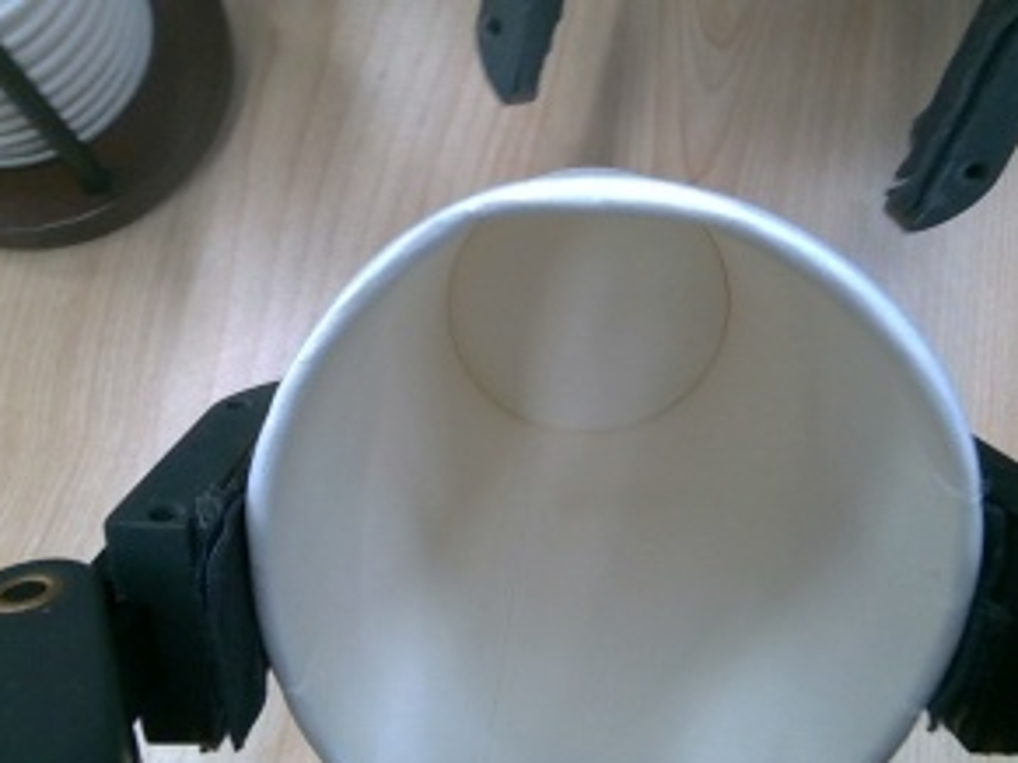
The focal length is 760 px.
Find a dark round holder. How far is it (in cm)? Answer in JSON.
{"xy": [12, 208], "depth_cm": 19.3}
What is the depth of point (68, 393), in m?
0.196
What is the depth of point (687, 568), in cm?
10.0
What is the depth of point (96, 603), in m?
0.059
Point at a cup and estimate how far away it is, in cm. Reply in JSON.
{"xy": [613, 509], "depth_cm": 11.3}
